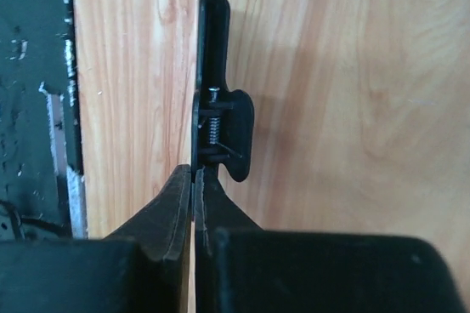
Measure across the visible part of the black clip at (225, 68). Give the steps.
Real size ≈ 6.1 cm
Endpoints: (221, 162), (229, 3)
Size in the image = √((229 − 221)² + (162 − 3)²) = 159 px
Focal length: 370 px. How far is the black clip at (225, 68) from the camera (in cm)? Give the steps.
Depth = focal length × real size ÷ size in the image = 370 × 6.1 ÷ 159 = 14.2 cm
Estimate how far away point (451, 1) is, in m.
0.139
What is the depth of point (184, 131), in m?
0.203
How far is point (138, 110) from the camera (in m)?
0.209
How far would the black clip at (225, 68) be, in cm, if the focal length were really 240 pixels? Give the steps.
Depth = focal length × real size ÷ size in the image = 240 × 6.1 ÷ 159 = 9.2 cm
